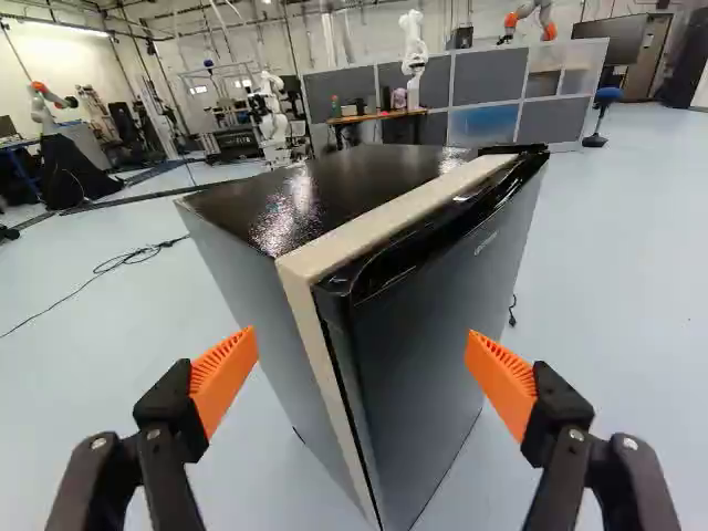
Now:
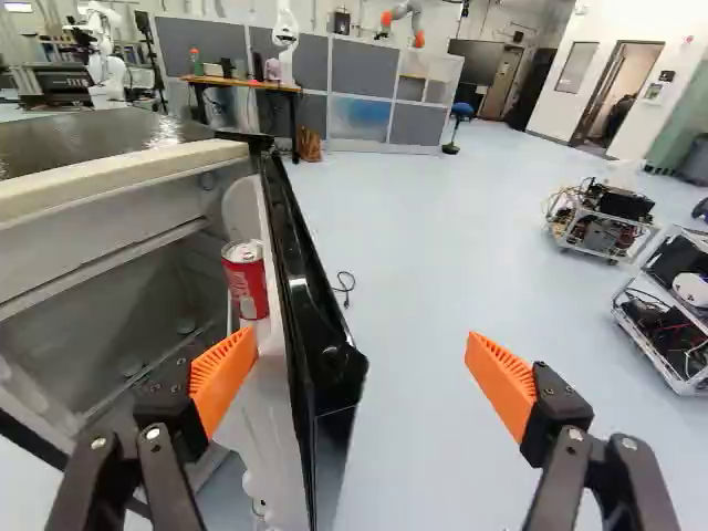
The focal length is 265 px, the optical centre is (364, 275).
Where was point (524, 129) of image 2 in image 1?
[687, 106]
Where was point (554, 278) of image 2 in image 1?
out of view
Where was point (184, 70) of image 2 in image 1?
[326, 115]
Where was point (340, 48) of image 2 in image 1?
[463, 62]
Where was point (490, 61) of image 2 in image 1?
[633, 36]
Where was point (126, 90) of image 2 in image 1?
[287, 139]
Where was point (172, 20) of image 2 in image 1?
[316, 75]
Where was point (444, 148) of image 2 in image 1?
[585, 142]
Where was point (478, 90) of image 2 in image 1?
[616, 70]
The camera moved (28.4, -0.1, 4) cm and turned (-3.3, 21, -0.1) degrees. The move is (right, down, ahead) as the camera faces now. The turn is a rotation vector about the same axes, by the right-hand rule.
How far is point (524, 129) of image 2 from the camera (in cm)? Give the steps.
In image 1: (687, 106)
Lens distortion: too large to triangulate
Depth: about 757.3 cm
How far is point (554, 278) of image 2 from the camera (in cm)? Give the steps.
In image 1: out of view, so can't triangulate
Depth: about 173.2 cm
